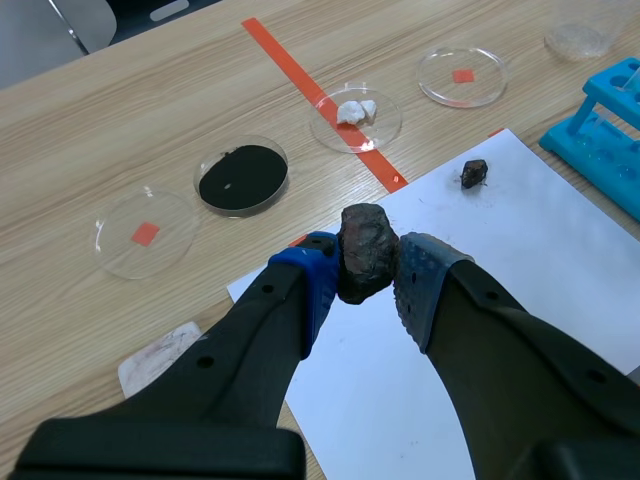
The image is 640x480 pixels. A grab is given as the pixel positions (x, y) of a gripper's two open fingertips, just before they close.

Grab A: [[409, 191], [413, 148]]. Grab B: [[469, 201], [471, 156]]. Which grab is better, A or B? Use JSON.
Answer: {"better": "B", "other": "misses"}

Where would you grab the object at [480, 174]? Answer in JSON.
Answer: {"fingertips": [[449, 171], [495, 186]]}

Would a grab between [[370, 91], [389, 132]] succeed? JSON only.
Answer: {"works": false, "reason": "slips"}

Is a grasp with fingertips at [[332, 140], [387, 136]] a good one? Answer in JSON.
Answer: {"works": false, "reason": "misses"}

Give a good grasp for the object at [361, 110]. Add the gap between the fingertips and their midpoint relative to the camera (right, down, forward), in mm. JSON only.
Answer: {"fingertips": [[319, 124], [392, 108]], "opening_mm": 75, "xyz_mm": [32, -131, 392]}

